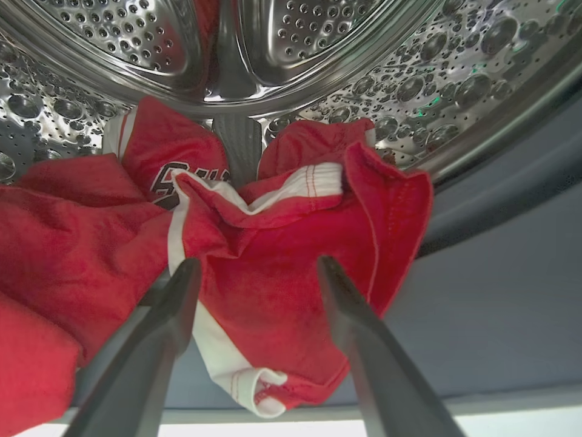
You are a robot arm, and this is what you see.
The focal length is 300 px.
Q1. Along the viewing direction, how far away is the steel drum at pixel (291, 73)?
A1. 36.9 cm.

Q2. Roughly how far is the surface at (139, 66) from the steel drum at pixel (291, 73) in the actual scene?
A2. 18.5 cm.

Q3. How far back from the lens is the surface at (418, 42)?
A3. 30.4 cm.

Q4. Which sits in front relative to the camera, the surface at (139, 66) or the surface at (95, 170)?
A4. The surface at (95, 170).

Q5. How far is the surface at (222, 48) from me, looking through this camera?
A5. 34.1 cm.

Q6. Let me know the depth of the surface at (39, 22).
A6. 29.2 cm.

